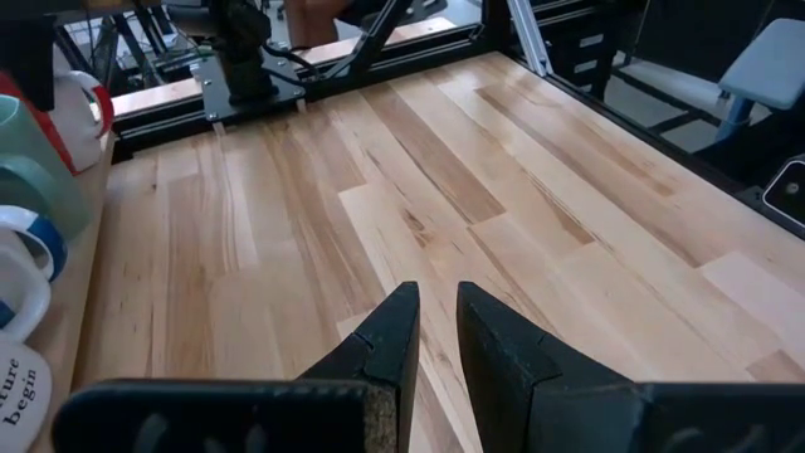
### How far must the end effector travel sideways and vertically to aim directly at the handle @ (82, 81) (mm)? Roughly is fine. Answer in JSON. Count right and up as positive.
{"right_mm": -315, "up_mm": 58}

